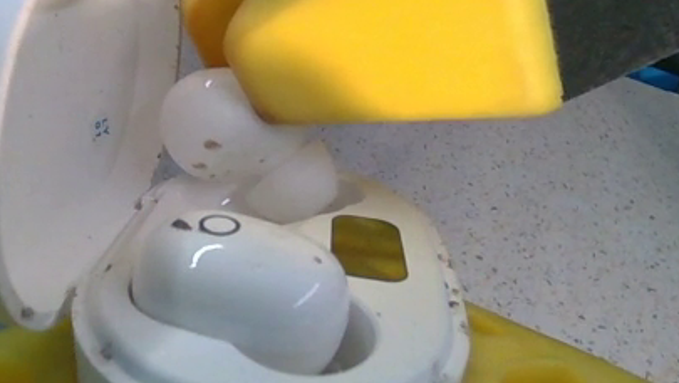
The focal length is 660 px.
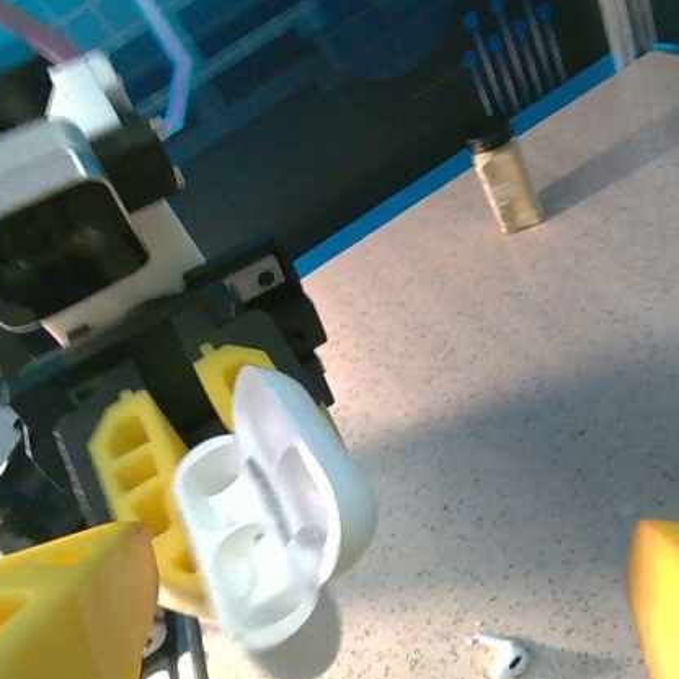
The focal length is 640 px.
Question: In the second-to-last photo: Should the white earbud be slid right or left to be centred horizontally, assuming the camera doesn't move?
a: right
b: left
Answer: a

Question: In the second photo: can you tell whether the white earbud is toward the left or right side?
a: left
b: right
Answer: b

